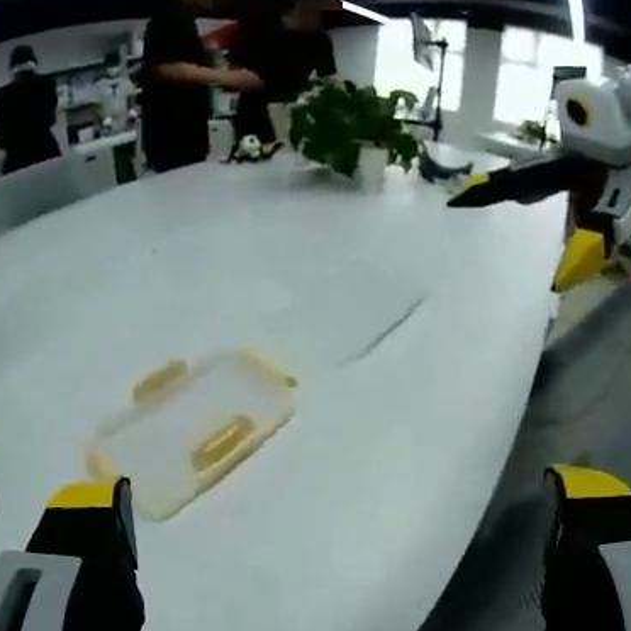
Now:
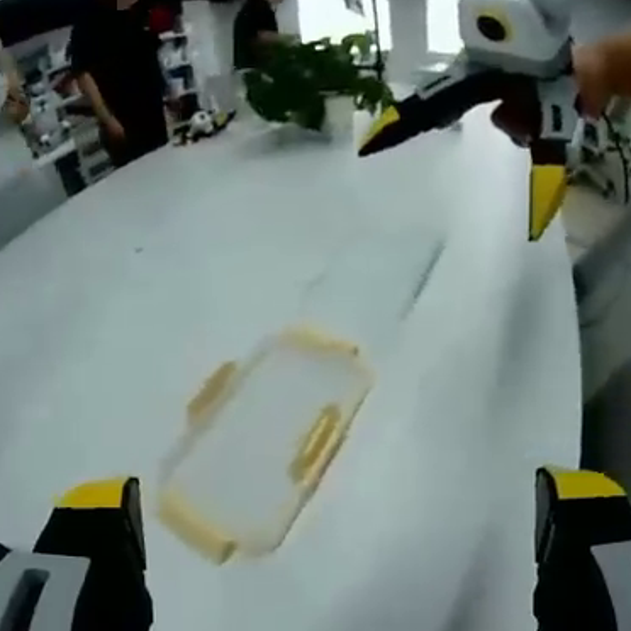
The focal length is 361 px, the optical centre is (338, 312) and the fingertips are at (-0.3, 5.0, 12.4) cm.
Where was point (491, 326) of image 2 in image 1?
[432, 388]
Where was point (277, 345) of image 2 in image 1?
[230, 360]
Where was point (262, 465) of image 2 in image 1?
[174, 449]
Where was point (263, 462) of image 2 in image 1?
[181, 449]
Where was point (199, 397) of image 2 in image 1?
[146, 382]
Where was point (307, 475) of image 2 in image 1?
[207, 469]
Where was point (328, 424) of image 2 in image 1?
[238, 432]
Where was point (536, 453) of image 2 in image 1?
[440, 508]
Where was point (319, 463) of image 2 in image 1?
[223, 463]
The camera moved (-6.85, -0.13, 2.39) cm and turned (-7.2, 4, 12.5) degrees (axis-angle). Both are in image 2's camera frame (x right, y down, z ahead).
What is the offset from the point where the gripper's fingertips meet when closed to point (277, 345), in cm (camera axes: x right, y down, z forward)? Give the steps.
Same point in image 1: (230, 360)
Lens distortion: small
With the camera's turn undone = (230, 360) rotated by (7.2, -4, -12.5) degrees = (212, 340)
Shift in x = 212 - 277 = -65 px
Pixels from centre = 212 - 338 = -126 px
Depth = (focal length * move right - pixels from centre * move ahead) / shift = (361 * (-6.85) - (-126) * 2.39) / (-65) = (-2472.85 - (-301.14)) / (-65) = -2171.71 / (-65) = 33.4 cm
Right of the camera = (x - centre x) * depth / focal length = (277 - 338) * 33.4 / 361 = -5.6 cm
Down from the camera = (y - centre y) * depth / focal length = (345 - 312) * 33.4 / 361 = 3.1 cm
From the fingertips = (right, down, depth) - fingertips = (-5.6, 3.1, 33.4) - (-0.3, 5.0, 12.4) = (-5.3, -1.9, 21.0) cm
Between the fingers? no
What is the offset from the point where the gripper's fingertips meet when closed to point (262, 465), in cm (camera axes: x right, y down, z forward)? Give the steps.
Same point in image 1: (174, 449)
Lens distortion: too large to triangulate
Depth: about 24.0 cm
Right of the camera: about -5.5 cm
Down from the camera: about 11.1 cm
From the fingertips = (right, down, depth) - fingertips = (-5.5, 11.1, 24.0) - (-0.3, 5.0, 12.4) = (-5.2, 6.1, 11.6) cm
Between the fingers? no
